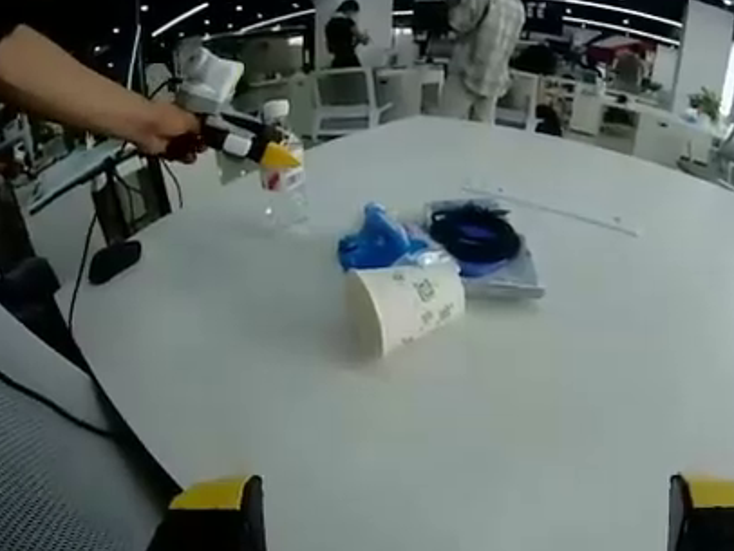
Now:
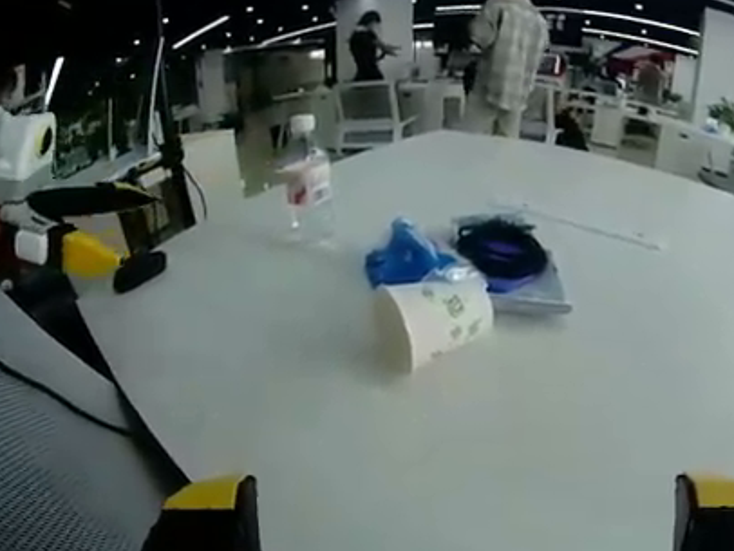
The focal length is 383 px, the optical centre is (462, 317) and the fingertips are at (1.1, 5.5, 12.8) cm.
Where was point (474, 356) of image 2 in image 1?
[448, 341]
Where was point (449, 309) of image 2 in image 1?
[420, 294]
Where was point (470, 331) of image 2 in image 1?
[442, 316]
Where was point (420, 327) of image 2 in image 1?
[390, 312]
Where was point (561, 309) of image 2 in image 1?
[534, 293]
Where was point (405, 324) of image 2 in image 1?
[376, 308]
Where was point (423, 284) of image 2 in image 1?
[394, 269]
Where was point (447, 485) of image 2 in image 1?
[422, 471]
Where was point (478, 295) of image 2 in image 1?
[449, 279]
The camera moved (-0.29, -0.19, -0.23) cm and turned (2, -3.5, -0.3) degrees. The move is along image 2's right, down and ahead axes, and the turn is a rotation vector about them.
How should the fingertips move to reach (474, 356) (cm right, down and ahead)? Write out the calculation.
Match in image 1: (448, 341)
Lens distortion: small
Without the rotation = (448, 341) rotated by (-2, 3.5, 0.3) degrees = (471, 354)
Shift in x = 471 - 474 = -3 px, too small to triangulate
Depth: about 32.7 cm
Right of the camera = (x - centre x) * depth / focal length = (474 - 462) * 32.7 / 383 = 1.0 cm
Down from the camera = (y - centre y) * depth / focal length = (356 - 317) * 32.7 / 383 = 3.3 cm
From the fingertips = (right, down, depth) - fingertips = (1.0, 3.3, 32.7) - (1.1, 5.5, 12.8) = (-0.1, -2.2, 19.9) cm
Between the fingers? no
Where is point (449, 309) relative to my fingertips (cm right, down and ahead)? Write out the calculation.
Match in image 1: (420, 294)
Lens distortion: small
Without the rotation = (420, 294) rotated by (-2, 3.5, 0.3) degrees = (444, 307)
Shift in x = 444 - 449 = -5 px, too small to triangulate
Depth: about 30.2 cm
Right of the camera = (x - centre x) * depth / focal length = (449 - 462) * 30.2 / 383 = -1.0 cm
Down from the camera = (y - centre y) * depth / focal length = (309 - 317) * 30.2 / 383 = -0.6 cm
From the fingertips = (right, down, depth) - fingertips = (-1.0, -0.6, 30.2) - (1.1, 5.5, 12.8) = (-2.1, -6.1, 17.4) cm
Between the fingers? no
